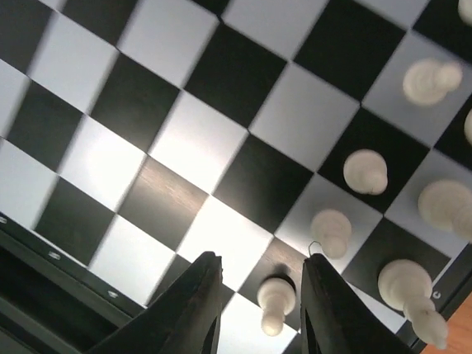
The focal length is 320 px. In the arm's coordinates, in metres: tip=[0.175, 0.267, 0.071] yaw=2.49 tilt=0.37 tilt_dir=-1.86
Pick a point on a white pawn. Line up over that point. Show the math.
White pawn: at (430, 78)
Where the gripper would land: (278, 228)
Gap right in the picture: about 0.051 m
Gap up in the picture: about 0.059 m
Picture right, in the arm's axes = (cos(yaw), sin(yaw)) = (cos(2.49), sin(2.49)) = (-0.795, 0.606)
Picture up, in the arm's axes = (-sin(yaw), cos(yaw)) = (-0.606, -0.795)
Move = gap right * picture right + gap up * picture up = 0.051 * (-0.795, 0.606) + 0.059 * (-0.606, -0.795) = (-0.076, -0.016) m
Goal = tip + move = (0.175, 0.267) + (-0.076, -0.016) = (0.099, 0.251) m
Distance to move = sqrt((-0.076)^2 + (-0.016)^2) = 0.078 m
Already lined up (within 0.02 m)? 0.078 >= 0.02, so no
